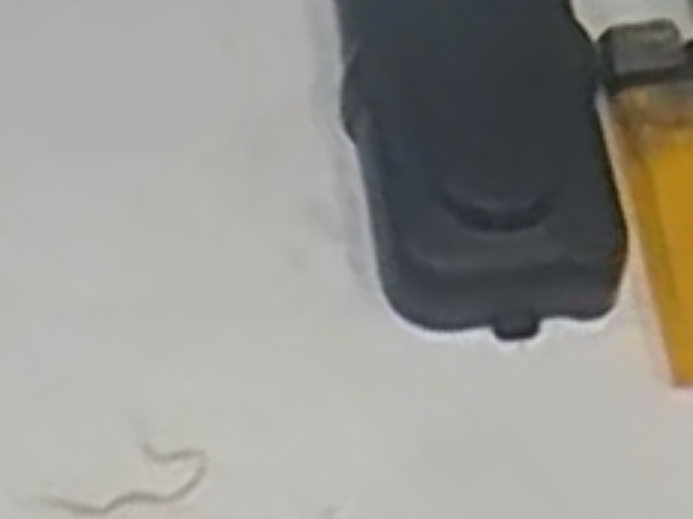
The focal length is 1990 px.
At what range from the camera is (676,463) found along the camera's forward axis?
397 millimetres

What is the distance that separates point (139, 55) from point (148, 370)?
0.248ft

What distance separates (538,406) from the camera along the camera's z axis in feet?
1.327

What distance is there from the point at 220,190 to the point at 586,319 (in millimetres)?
81

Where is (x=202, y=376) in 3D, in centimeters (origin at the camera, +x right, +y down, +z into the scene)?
(-2.9, 2.4, 40.5)

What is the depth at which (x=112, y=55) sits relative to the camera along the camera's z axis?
0.438 m

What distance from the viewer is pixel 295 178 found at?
0.421m

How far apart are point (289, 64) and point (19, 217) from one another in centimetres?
6.7

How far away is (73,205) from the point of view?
16.70 inches

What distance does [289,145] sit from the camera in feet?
1.389

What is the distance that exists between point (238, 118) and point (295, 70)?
17 millimetres

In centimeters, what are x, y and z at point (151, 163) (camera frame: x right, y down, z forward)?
(-4.2, -2.1, 42.8)

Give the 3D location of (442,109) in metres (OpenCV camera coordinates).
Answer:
(0.020, -0.032, 0.419)

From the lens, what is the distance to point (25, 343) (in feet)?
1.344

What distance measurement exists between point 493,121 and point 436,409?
61mm

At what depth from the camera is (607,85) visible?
0.423 m

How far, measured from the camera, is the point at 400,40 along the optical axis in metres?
0.429
